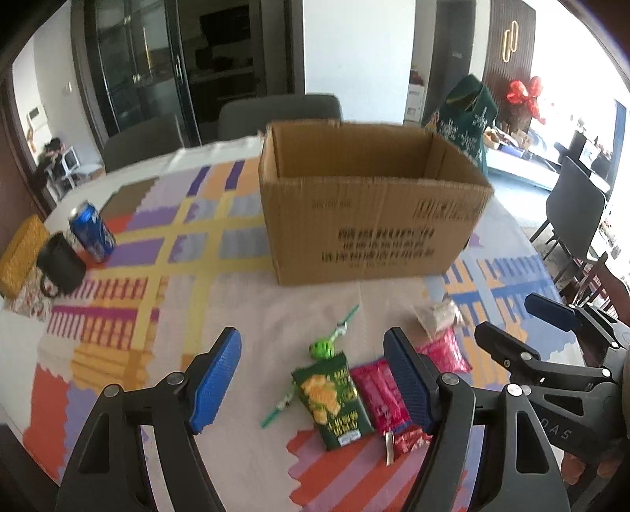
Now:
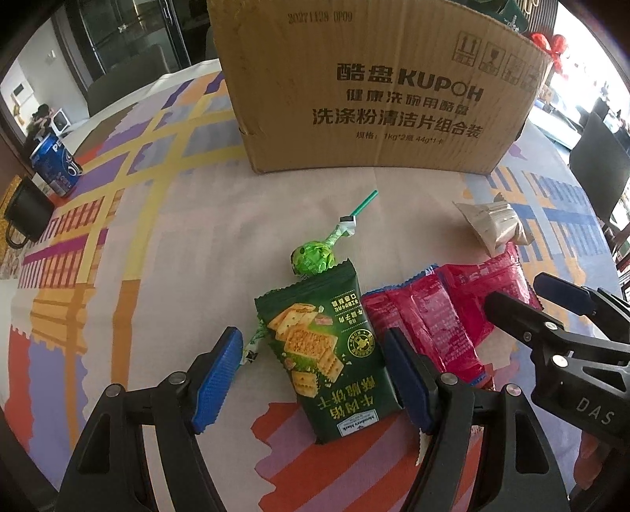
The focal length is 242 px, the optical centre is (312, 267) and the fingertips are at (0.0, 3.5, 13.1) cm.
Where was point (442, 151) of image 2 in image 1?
[407, 267]
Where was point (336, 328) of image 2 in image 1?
[336, 387]
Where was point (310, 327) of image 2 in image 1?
[323, 386]
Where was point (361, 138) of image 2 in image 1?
[351, 268]
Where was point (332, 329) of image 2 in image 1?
[334, 387]
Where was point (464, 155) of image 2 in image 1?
[424, 266]
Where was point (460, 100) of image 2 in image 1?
[418, 238]
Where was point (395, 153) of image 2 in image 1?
[374, 272]
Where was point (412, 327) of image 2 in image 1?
[379, 386]
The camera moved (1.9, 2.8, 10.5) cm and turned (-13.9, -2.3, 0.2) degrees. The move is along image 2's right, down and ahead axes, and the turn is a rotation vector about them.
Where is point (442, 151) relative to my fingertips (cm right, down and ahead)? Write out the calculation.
Match in image 1: (407, 267)
Lens distortion: too large to triangulate
Depth ≈ 16.1 cm
Right of the camera ≈ 10.7 cm
Down from the camera ≈ -9.6 cm
Offset = (right, down, depth) − fingertips = (10.7, -9.6, 16.1) − (0.0, 3.5, 13.1) = (10.7, -13.1, 3.0) cm
If I closed now, would that point be between the fingertips? no
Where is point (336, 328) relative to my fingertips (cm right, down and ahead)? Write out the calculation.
Match in image 1: (336, 387)
Lens distortion: small
Without the rotation = (336, 387) rotated by (13.9, 2.3, -0.2) degrees = (344, 321)
Parallax in x = 344 − 336 = 8 px, too small to triangulate
Depth ≈ 11.1 cm
Right of the camera = (x − centre x) × depth ÷ focal length = (336 − 312) × 11.1 ÷ 242 = 1.1 cm
Down from the camera = (y − centre y) × depth ÷ focal length = (328 − 267) × 11.1 ÷ 242 = 2.8 cm
Offset = (right, down, depth) − fingertips = (1.1, 2.8, 11.1) − (0.0, 3.5, 13.1) = (1.1, -0.7, -2.0) cm
If I closed now, would that point be between the fingertips? maybe
